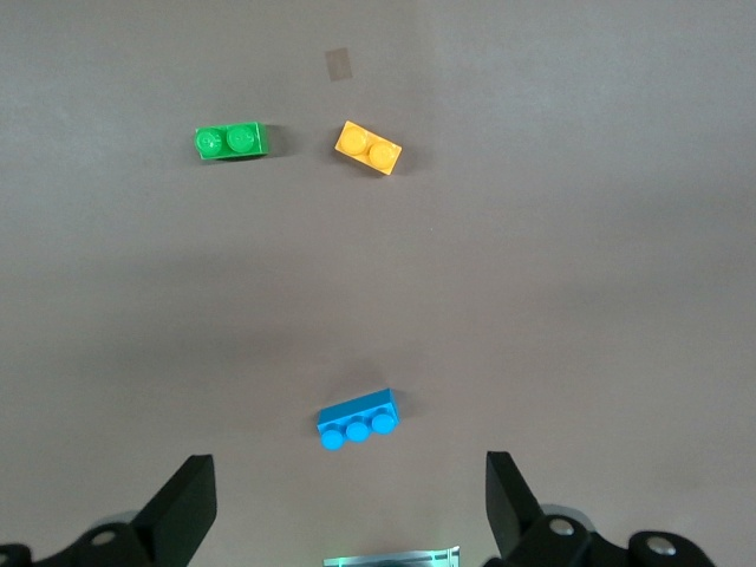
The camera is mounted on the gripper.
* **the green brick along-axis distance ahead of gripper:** 29.8 cm
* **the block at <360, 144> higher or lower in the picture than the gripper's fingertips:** Higher
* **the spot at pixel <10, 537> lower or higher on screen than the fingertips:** Lower
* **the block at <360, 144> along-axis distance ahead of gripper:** 30.8 cm
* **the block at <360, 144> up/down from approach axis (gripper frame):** 17.9 cm up
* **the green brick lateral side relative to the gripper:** Left
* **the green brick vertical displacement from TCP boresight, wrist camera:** 18.1 cm up
